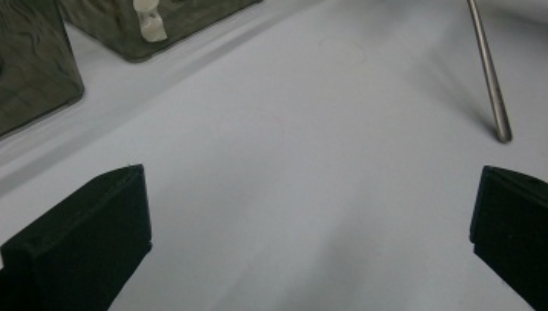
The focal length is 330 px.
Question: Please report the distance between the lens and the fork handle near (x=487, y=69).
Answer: 255 mm.

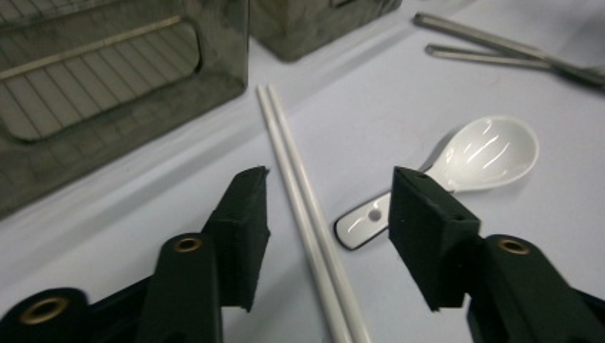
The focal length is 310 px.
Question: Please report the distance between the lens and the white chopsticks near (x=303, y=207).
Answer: 166 mm.

